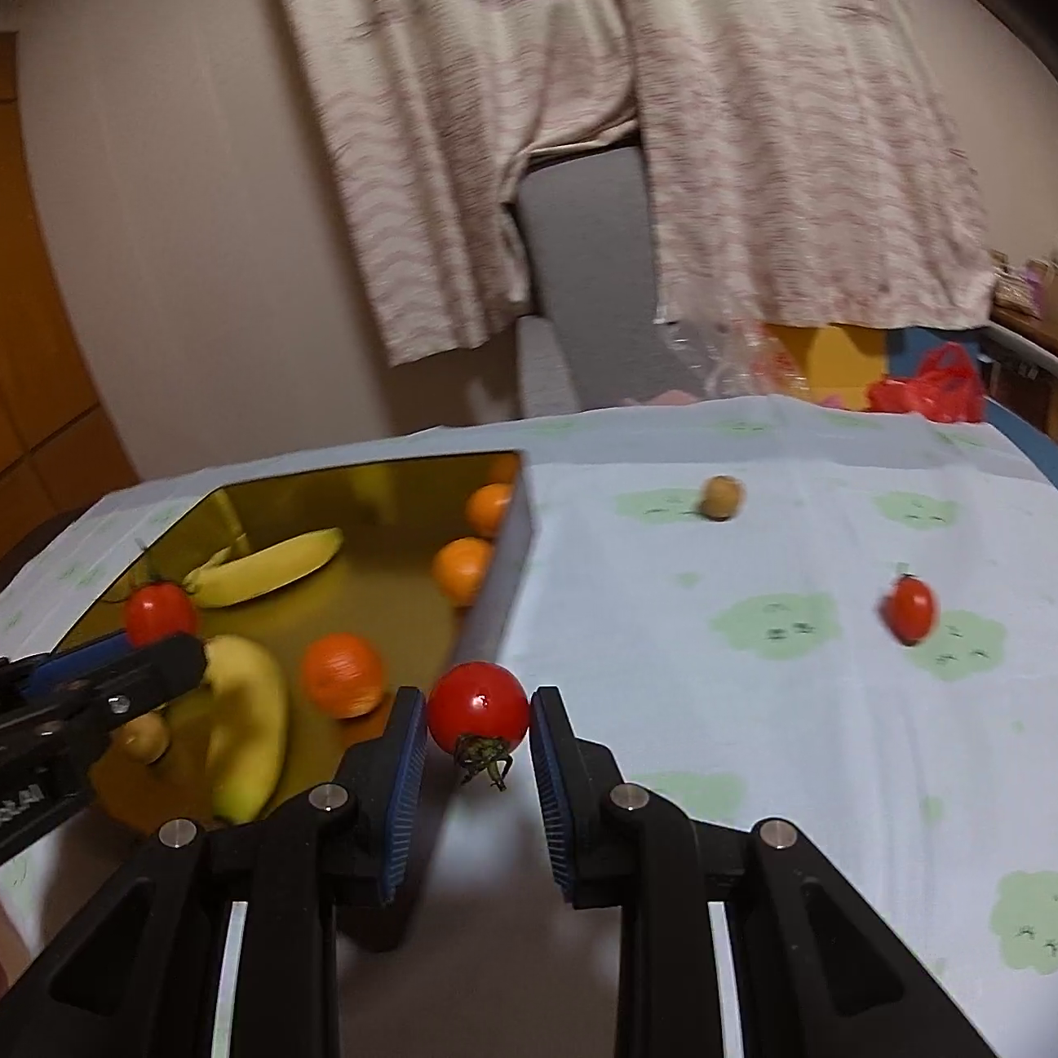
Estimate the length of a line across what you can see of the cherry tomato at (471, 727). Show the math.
True span ≈ 2.7 cm
Opposite edges: (457, 763), (496, 665)
Span in the image = √((496 - 457)² + (763 - 665)²) = 105 px
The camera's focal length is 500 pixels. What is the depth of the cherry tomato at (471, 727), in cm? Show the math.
Distance from the camera = focal length · true span / span in the image = 500 · 2.7 / 105 = 12.9 cm
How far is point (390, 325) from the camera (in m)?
0.989
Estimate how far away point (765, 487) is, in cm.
30.1
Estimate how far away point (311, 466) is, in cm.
52.0
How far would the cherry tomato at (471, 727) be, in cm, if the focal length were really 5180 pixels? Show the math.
Distance from the camera = focal length · true span / span in the image = 5180 · 2.7 / 105 = 133.2 cm
